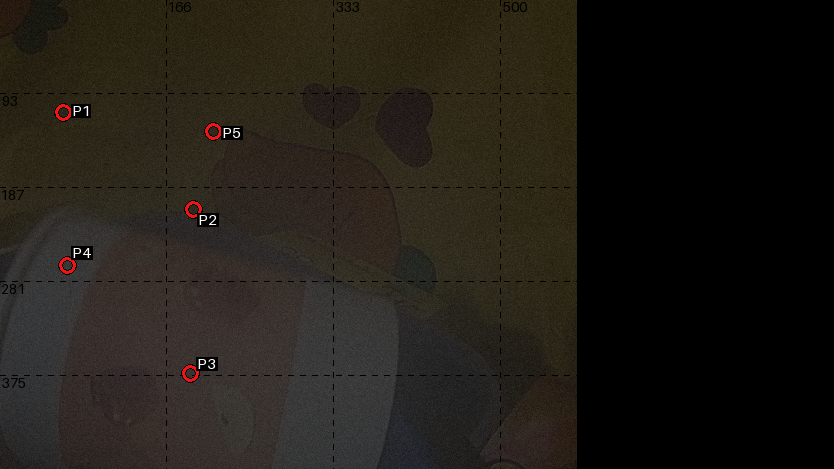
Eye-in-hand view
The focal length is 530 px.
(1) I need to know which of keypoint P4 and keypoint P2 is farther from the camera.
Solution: Keypoint P2
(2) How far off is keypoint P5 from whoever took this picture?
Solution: 16.6 inches
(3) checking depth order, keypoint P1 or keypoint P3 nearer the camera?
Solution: Keypoint P3
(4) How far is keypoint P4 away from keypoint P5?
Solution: 13.0 inches
